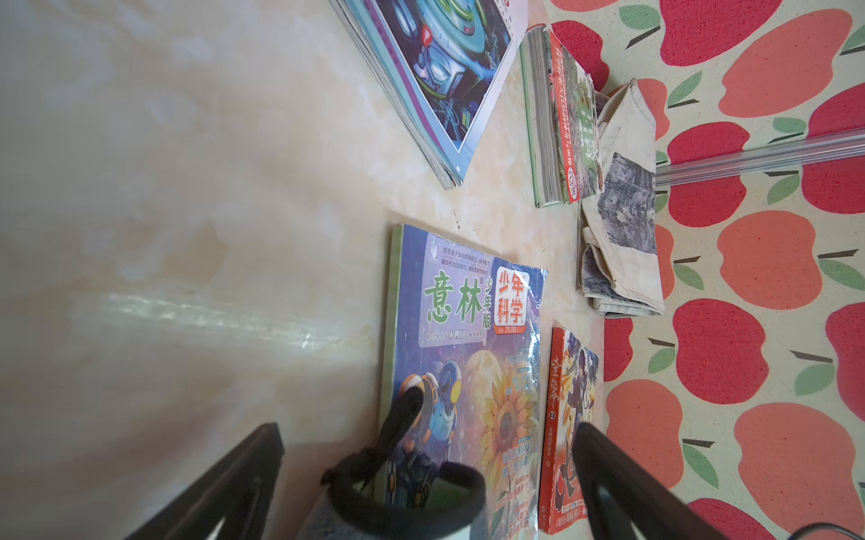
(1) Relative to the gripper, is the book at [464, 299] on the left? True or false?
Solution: false
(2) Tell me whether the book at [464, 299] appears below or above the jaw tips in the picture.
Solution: above
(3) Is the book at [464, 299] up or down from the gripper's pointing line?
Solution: down
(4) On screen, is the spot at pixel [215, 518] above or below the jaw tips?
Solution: below
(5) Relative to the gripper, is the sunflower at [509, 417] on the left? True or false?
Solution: false
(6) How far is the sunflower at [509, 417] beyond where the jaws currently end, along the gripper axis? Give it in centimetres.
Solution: 10.7 cm
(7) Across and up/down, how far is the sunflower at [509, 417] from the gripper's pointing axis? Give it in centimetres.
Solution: right: 6.8 cm, then down: 12.9 cm
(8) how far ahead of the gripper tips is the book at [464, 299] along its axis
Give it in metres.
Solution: 0.113 m
